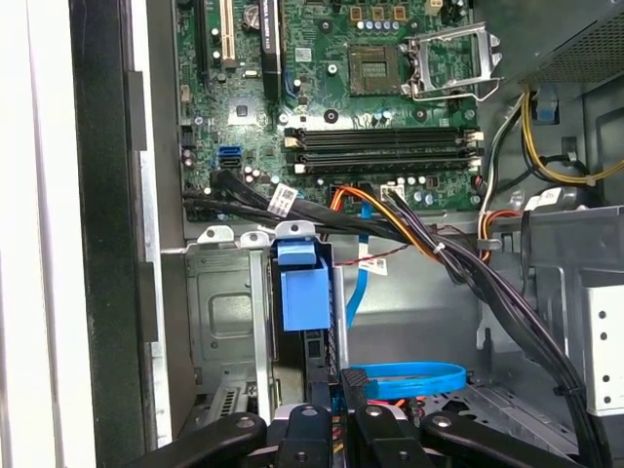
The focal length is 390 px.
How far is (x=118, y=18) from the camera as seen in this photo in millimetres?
147

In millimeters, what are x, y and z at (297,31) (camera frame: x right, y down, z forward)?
(-10, -168, 312)

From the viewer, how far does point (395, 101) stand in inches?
12.52

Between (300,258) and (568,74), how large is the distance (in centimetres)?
26.5

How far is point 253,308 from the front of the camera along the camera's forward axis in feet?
0.557

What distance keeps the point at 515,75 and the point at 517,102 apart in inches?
1.66

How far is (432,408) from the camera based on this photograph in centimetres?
29.0

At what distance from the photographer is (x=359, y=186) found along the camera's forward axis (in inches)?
11.75

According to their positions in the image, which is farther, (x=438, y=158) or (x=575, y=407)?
(x=438, y=158)

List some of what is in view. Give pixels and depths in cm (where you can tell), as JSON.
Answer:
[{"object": "disk", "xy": [304, 303], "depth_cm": 16.9}, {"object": "blue flat cable", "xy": [405, 378]}, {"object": "white strip", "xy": [34, 235]}]

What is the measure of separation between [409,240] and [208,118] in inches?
7.07

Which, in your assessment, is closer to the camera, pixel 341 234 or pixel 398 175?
pixel 341 234

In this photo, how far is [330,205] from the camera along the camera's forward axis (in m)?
0.302

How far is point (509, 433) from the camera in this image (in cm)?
24.5

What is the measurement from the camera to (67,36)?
144 millimetres

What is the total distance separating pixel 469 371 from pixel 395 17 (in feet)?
1.006

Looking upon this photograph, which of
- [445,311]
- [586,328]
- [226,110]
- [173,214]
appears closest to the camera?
[586,328]

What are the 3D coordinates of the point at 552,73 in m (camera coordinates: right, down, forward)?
(0.180, -0.122, 0.283)
